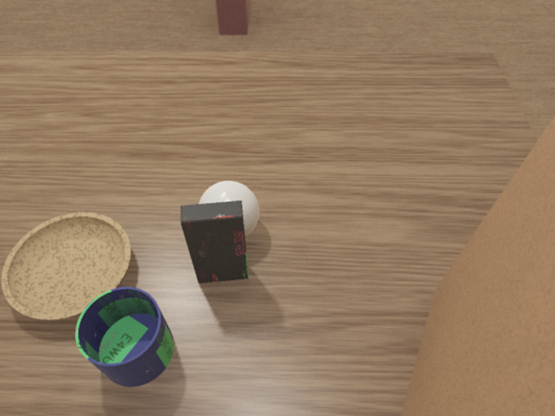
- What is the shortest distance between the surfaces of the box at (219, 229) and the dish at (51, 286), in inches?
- ~2.0 in
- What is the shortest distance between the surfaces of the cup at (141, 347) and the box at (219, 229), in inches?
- ~1.5 in
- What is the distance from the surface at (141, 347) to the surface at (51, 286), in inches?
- ~3.7 in
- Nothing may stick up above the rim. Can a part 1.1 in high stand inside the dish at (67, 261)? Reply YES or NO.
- NO
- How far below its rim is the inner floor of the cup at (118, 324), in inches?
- ~1.5 in
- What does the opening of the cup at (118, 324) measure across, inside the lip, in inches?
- ~2.0 in
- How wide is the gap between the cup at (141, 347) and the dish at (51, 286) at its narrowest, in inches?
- ~0.5 in
